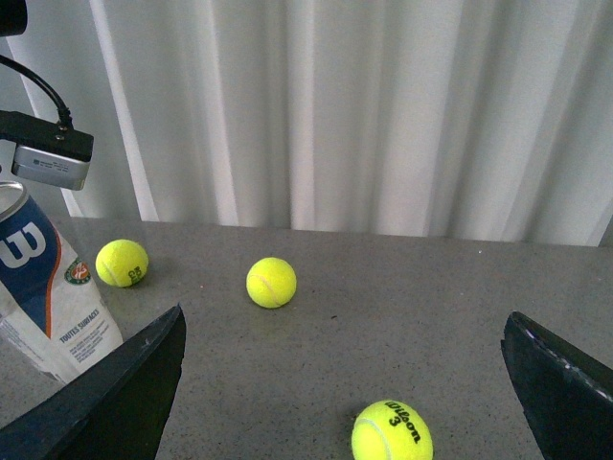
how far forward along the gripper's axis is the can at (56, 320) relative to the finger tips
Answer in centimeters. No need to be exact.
About 15 centimeters along the axis.

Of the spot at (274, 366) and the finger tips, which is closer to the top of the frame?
The finger tips are closer to the top edge than the spot at (274, 366).

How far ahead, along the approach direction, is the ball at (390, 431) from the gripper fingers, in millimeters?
109 millimeters along the approach axis.

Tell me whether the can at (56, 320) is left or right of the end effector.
For the can at (56, 320), it's left.

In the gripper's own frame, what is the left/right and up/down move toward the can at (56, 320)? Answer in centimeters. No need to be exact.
Aligning the claw with the can at (56, 320) in gripper coordinates takes 20 centimeters to the left and 14 centimeters down.

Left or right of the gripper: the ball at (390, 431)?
Right for the ball at (390, 431).

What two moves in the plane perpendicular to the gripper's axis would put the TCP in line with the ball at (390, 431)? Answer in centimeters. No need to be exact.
You'd move 6 centimeters to the right and 22 centimeters down.

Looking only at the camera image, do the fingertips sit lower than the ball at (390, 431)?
No.

